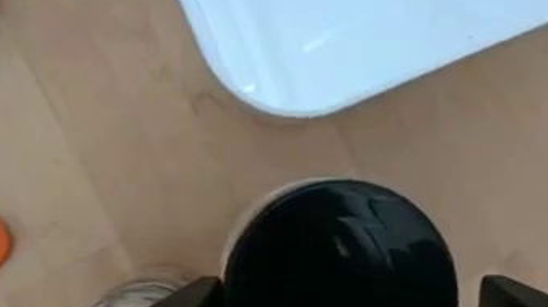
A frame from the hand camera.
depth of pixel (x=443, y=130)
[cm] 20.9 centimeters
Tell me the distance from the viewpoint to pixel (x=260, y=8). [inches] 5.0 inches
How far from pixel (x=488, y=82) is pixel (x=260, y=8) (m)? 0.123 meters
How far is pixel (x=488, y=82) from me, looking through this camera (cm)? 21.2 centimeters
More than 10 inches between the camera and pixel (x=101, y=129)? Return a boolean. False
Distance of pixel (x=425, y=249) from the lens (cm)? 9.9 centimeters
